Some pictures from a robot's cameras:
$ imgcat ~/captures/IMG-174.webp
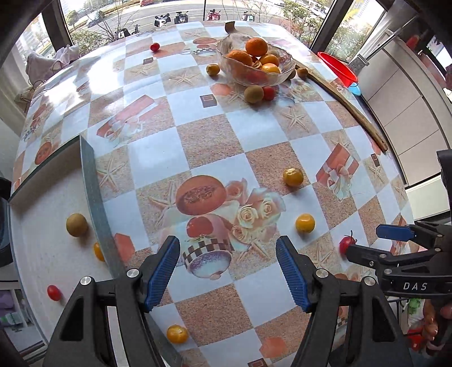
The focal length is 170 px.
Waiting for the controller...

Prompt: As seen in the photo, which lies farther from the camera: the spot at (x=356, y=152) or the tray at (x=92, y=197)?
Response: the spot at (x=356, y=152)

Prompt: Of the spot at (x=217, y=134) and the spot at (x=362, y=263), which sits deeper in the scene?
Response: the spot at (x=217, y=134)

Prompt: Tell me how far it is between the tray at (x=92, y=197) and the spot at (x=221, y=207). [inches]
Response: 5.6 inches

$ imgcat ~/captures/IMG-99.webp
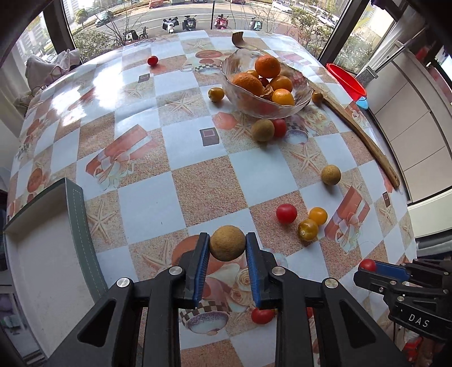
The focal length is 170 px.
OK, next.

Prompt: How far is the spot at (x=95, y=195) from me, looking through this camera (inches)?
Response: 6.4 inches

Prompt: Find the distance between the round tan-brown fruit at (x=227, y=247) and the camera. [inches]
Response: 4.2 inches

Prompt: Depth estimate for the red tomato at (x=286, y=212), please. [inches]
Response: 6.6 inches

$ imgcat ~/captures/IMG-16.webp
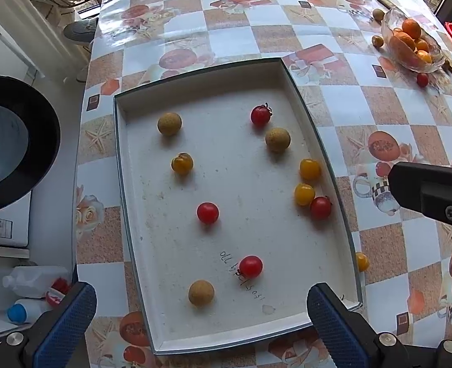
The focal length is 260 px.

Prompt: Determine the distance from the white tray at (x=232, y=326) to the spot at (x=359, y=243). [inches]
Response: 6.5 inches

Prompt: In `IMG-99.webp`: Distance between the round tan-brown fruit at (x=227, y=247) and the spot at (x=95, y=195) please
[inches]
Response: 6.7 inches

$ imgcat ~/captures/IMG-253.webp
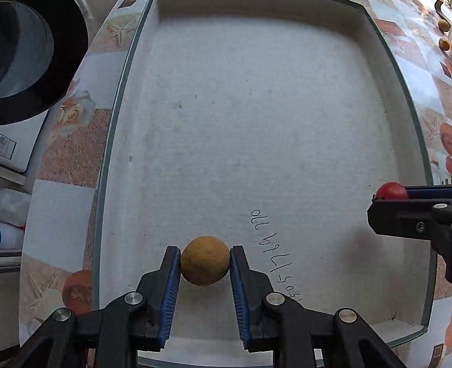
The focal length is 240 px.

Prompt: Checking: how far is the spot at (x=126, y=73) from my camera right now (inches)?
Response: 5.4 inches

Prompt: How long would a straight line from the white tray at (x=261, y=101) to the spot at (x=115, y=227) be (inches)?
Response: 5.1 inches

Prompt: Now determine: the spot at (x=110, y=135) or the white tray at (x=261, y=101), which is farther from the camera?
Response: the white tray at (x=261, y=101)

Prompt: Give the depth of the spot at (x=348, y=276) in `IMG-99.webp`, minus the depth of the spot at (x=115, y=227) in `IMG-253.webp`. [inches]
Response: 1.5 inches

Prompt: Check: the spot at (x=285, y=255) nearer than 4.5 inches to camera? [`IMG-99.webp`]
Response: no

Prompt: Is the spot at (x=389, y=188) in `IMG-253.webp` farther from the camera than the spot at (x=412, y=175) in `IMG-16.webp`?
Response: yes

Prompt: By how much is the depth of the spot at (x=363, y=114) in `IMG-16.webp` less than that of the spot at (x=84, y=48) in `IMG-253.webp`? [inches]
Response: 4.3 inches

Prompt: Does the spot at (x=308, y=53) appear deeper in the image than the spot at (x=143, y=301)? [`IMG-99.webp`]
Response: yes

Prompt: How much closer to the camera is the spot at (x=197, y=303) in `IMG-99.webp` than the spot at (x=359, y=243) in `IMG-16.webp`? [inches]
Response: 7.5 inches

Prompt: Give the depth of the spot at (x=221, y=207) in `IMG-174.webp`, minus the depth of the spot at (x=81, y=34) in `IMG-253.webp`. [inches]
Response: -7.6 inches

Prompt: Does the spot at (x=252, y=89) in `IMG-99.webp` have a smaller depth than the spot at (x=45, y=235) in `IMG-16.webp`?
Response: yes

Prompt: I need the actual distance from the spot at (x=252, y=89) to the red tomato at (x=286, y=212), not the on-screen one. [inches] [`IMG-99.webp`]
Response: 5.5 inches

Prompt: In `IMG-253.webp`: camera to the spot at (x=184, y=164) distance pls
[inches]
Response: 6.0 inches

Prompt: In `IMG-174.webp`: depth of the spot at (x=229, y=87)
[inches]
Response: 9.2 inches

